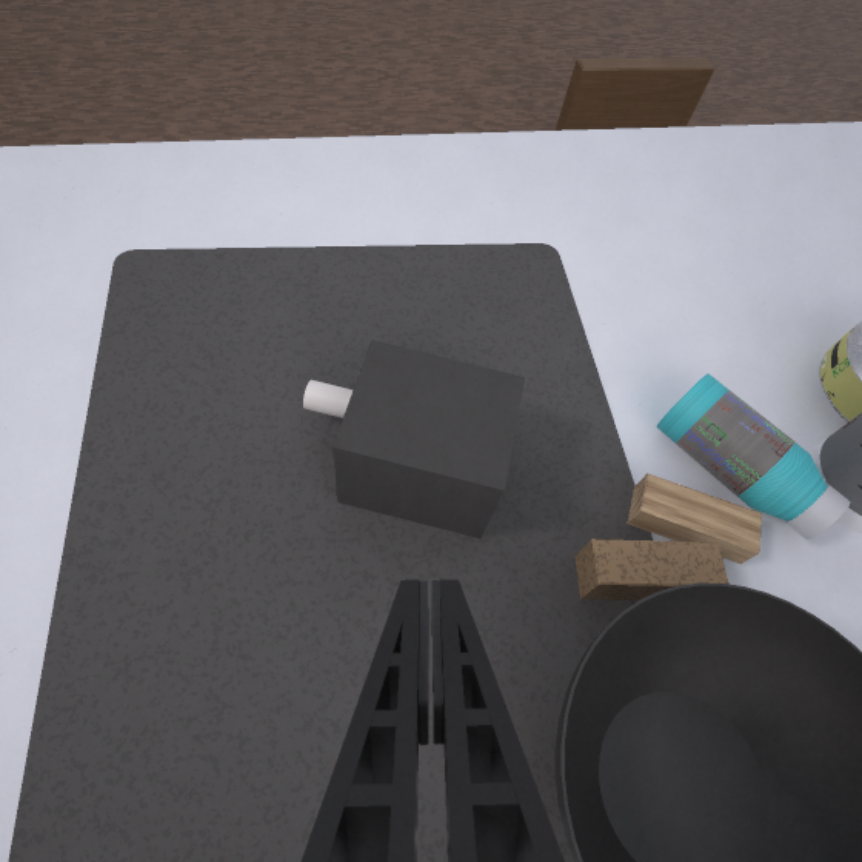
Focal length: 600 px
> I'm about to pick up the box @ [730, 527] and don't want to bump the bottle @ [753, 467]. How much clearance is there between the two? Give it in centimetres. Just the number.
0.4
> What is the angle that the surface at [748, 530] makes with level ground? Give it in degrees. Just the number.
0
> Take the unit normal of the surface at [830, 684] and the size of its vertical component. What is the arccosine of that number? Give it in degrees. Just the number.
68
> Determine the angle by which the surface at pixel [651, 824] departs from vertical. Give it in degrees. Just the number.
90
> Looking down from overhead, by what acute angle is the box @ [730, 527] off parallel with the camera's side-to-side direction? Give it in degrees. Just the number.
19
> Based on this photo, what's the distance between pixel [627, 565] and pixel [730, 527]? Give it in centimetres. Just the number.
7.0
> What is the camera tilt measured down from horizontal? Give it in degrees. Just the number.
59
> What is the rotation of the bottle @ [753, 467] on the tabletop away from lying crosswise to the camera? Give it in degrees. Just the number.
48
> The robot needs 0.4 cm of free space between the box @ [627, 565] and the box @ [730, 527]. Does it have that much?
yes
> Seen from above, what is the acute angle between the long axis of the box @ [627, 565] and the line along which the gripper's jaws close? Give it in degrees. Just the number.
0
